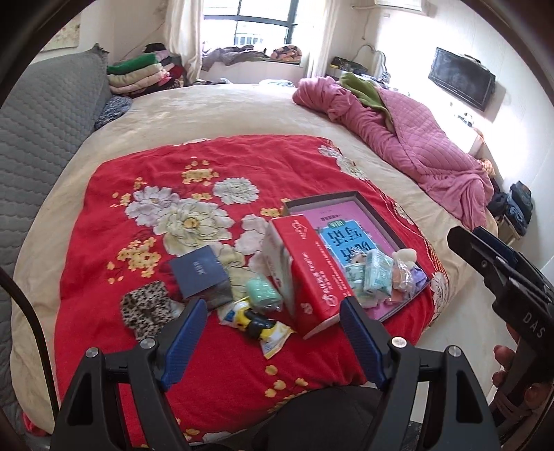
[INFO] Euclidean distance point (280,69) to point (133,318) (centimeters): 320.0
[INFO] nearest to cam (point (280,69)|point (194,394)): point (194,394)
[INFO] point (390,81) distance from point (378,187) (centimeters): 261.5
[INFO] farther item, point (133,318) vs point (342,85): point (342,85)
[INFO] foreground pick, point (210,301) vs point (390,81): point (210,301)
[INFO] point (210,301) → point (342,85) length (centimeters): 126.8
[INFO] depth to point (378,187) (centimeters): 62.0
